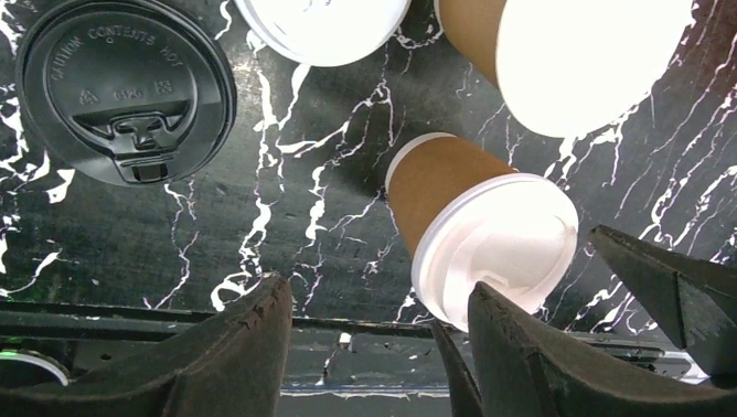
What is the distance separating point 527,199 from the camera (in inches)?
8.60

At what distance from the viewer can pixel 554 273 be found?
250 millimetres

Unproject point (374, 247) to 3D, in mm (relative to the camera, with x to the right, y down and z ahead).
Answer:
(5, 27, 332)

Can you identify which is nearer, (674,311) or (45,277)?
(674,311)

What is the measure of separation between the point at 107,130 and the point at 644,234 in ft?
1.382

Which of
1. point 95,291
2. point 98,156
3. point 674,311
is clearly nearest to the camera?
point 674,311

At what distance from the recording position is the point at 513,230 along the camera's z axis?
22.4 centimetres

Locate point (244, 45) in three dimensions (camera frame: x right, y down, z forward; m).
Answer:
(-0.060, -0.079, 0.239)

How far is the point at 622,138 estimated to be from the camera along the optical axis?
1.138 feet

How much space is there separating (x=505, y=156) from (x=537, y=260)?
0.338 feet

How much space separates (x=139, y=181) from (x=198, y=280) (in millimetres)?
94

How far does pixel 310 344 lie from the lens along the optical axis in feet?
1.215

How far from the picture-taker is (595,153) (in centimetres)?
34.7

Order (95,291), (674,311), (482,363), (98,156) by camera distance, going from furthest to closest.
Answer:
(95,291) → (98,156) → (674,311) → (482,363)

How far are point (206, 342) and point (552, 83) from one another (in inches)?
6.42

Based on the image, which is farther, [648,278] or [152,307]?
[152,307]

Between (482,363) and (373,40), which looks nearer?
(482,363)

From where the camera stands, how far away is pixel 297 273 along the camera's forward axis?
0.324 m

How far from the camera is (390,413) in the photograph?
0.445 m

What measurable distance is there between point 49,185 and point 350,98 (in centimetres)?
16.2

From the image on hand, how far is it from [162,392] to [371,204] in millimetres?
250

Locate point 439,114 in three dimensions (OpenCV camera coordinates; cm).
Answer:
(4.4, -5.7, 29.1)

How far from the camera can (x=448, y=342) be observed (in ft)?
0.670
